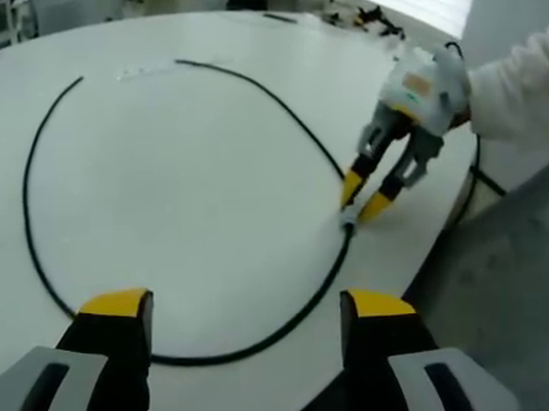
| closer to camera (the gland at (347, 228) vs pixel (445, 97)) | Pixel (445, 97). |
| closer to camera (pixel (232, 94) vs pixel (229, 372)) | Pixel (229, 372). |
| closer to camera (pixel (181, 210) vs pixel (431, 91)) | Pixel (431, 91). |
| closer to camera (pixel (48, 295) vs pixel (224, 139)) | Pixel (48, 295). |
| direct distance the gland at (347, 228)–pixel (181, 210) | 183 millimetres. |
